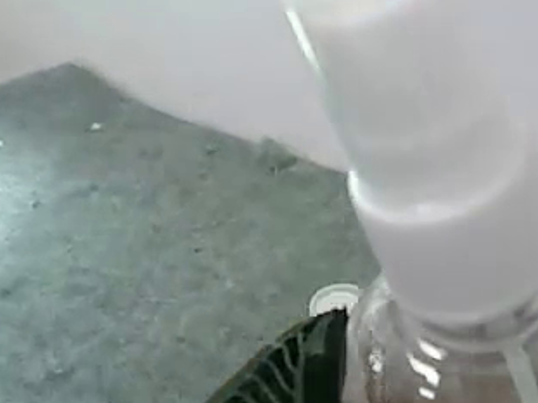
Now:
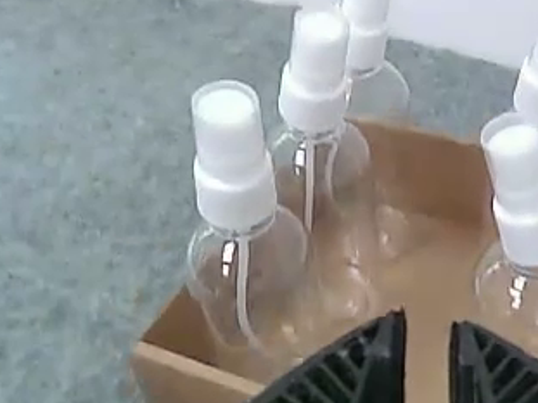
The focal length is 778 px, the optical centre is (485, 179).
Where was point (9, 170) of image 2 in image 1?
[100, 324]
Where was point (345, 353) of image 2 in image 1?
on the gripper
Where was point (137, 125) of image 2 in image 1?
[227, 287]
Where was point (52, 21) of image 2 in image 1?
[159, 180]
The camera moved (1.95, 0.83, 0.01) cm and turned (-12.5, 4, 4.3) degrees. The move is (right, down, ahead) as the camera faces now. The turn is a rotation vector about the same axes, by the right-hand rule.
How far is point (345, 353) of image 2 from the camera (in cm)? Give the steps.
In image 1: it moves with the camera, so can't triangulate
Estimated depth ≈ 11.7 cm
